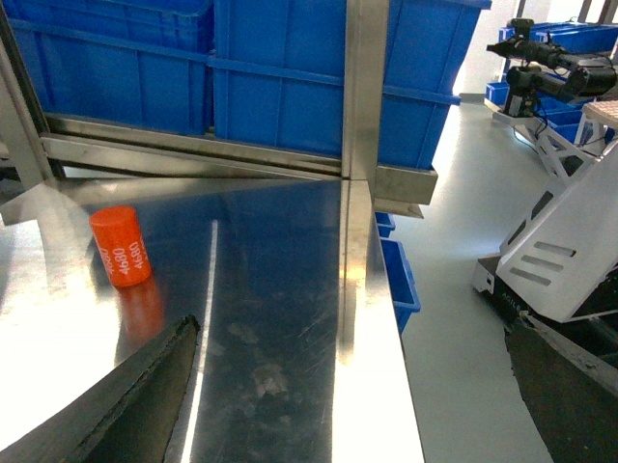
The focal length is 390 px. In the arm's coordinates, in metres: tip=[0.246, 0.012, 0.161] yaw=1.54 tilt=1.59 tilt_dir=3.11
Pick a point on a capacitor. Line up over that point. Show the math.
Capacitor: at (122, 246)
Going straight down, the gripper lands: below the image
Offset right in the image ≈ -0.223 m
Offset up in the image ≈ 0.285 m
Image right, in the arm's axes = (cos(yaw), sin(yaw)) = (cos(1.54), sin(1.54)) = (0.031, 1.000)
Image up, in the arm's axes = (-sin(yaw), cos(yaw)) = (-1.000, 0.031)
Move = offset right × image right + offset up × image up = -0.223 × (0.031, 1.000) + 0.285 × (-1.000, 0.031) = (-0.292, -0.214) m
Goal = tip + move = (0.246, 0.012) + (-0.292, -0.214) = (-0.046, -0.202) m
Distance to move = √((-0.292)² + (-0.214)²) = 0.362 m
Lined up already (within 0.02 m)? 0.362 ≥ 0.02, so no
